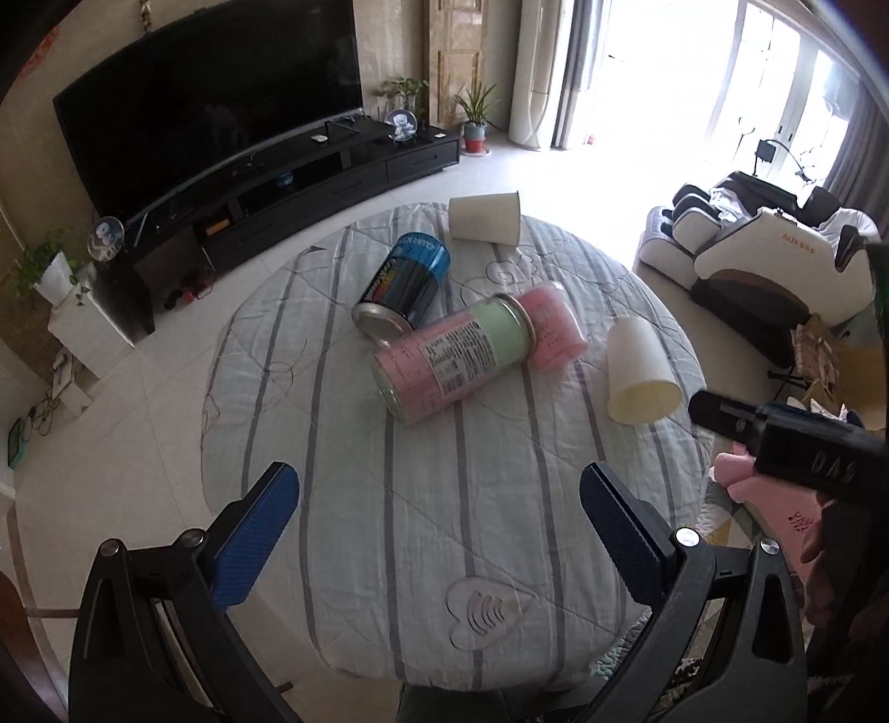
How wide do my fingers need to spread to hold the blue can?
5.9 centimetres.
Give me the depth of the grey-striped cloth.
23.6 centimetres.
